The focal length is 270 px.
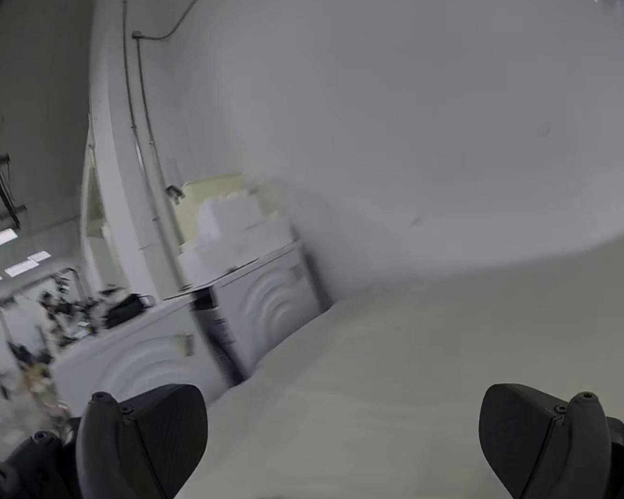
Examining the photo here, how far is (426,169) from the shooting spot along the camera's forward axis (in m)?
1.02

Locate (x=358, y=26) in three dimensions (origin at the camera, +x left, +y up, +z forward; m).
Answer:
(-0.186, 1.075, 0.974)

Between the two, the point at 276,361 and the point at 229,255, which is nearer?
the point at 276,361

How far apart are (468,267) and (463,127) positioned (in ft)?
1.94

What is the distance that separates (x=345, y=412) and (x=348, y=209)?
965 millimetres

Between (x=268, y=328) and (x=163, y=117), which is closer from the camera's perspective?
(x=268, y=328)

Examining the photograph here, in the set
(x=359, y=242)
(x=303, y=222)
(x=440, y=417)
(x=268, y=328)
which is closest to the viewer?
(x=440, y=417)

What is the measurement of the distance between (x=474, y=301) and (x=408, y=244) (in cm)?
44.6

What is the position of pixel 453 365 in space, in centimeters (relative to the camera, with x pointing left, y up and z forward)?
(-32.9, -27.4, 52.8)

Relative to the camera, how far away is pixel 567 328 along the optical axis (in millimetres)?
414

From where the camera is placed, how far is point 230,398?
75.3 cm

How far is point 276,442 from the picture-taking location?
0.50 metres

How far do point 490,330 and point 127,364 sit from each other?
1.07m

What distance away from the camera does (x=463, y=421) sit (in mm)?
365

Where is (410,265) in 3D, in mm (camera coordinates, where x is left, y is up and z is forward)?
(-455, -75, 1176)

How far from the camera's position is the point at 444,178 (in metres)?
0.98

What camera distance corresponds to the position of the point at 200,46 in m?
1.69

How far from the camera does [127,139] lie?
1.58 m

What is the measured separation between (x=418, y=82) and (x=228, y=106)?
1.28 metres

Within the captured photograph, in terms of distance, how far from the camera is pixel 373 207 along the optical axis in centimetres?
121.6

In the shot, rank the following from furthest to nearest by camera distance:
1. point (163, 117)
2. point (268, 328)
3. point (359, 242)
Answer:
point (163, 117), point (359, 242), point (268, 328)

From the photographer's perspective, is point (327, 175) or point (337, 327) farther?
point (327, 175)

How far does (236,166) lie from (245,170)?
0.11 metres
